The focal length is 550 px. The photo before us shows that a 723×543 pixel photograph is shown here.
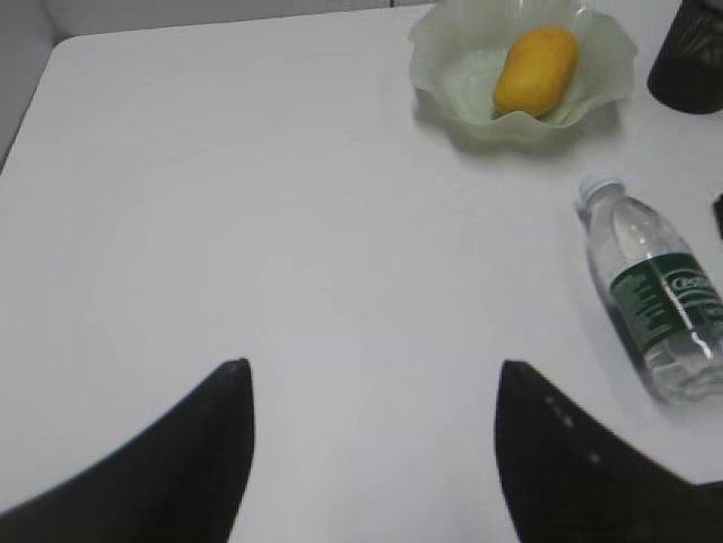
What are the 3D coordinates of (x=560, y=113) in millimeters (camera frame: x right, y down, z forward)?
(190, -131, 533)

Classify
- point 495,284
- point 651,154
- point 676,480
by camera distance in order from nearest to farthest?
point 676,480 → point 495,284 → point 651,154

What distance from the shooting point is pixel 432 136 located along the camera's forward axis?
529mm

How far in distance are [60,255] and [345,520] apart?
1.006ft

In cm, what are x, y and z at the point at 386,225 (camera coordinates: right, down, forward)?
(2.1, -2.1, 46.3)

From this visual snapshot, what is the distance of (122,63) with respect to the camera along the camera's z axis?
0.614m

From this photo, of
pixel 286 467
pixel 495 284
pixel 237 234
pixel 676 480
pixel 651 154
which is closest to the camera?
pixel 676 480

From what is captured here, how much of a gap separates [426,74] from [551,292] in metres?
0.249

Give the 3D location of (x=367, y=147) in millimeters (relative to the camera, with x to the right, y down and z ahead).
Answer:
(6, -98, 522)

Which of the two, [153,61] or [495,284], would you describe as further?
[153,61]

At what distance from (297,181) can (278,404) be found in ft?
0.681

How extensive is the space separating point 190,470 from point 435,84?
51.4 cm

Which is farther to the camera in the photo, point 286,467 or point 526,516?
point 286,467

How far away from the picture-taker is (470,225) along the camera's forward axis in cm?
46.1

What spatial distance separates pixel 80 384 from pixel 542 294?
33.4 cm

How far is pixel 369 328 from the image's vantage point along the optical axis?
40.2 centimetres

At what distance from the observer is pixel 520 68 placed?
517 mm

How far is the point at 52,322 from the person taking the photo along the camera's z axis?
1.352ft

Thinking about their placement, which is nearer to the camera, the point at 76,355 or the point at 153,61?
the point at 76,355

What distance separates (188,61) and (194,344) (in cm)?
35.6

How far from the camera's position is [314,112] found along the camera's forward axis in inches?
21.86

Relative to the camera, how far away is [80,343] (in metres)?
0.401

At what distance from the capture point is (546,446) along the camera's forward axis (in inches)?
3.58
